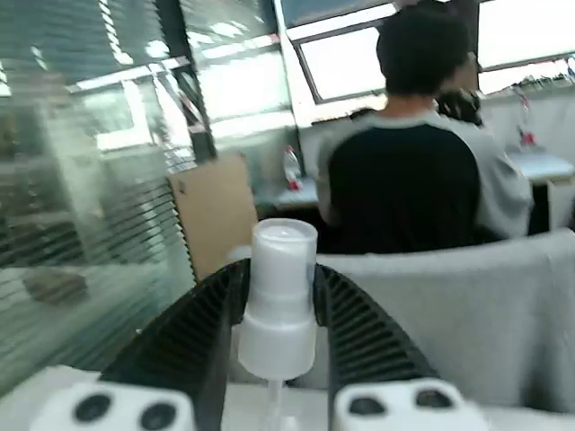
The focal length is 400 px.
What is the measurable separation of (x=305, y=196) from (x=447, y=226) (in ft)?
3.601

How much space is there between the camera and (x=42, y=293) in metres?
0.818

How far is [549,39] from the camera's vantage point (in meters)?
2.077

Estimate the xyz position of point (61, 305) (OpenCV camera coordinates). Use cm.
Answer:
(-49.2, 18.9, 85.3)

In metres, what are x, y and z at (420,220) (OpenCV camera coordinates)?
(0.280, 0.010, 0.916)

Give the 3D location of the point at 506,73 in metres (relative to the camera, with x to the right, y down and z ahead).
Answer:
(1.116, -0.759, 2.162)

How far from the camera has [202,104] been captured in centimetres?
147.1

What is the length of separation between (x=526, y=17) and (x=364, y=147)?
68.97 inches

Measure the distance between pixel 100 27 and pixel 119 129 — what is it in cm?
25.3

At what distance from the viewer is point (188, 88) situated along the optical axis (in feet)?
4.589

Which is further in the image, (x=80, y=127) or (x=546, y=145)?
(x=546, y=145)

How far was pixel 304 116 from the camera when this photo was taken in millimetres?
2435

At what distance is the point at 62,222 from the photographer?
2.881 feet

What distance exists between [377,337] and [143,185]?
1133mm

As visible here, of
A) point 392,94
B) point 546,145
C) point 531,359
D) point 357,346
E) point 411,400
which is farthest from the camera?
point 546,145

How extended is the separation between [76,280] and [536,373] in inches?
34.47

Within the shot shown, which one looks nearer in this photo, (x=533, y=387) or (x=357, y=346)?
(x=357, y=346)

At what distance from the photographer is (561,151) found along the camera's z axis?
2.166 meters

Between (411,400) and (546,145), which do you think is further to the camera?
(546,145)

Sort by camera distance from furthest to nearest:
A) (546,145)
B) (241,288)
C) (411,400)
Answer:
(546,145) > (241,288) > (411,400)

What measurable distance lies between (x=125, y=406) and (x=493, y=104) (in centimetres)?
248.8

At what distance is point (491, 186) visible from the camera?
2.997ft

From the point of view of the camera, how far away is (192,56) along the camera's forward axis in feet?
4.716
